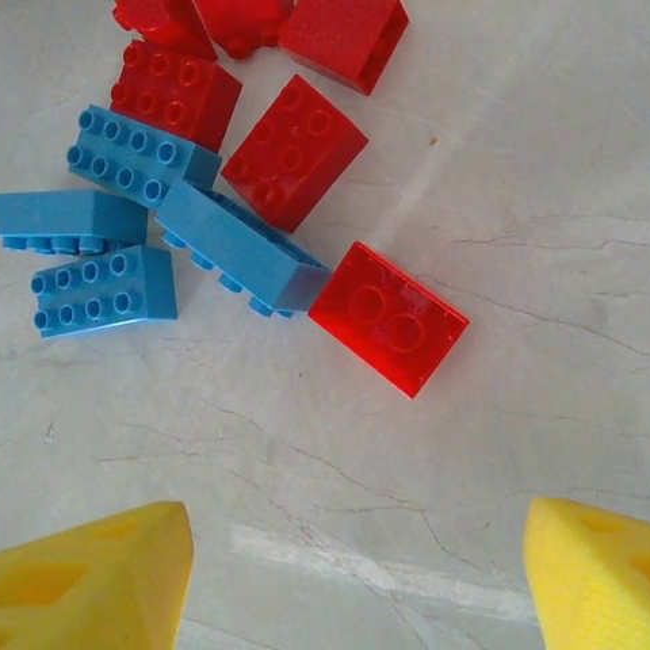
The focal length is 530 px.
Someone faces the lens and wants the lone red brick at (390, 318). Starting from the long blue brick at (239, 247), which way should they reach, their left or right?
Left
Slicing the image top to bottom at a point between the long blue brick at (239, 247) and the lone red brick at (390, 318), would the lone red brick at (390, 318) be in the right or left half?
Right
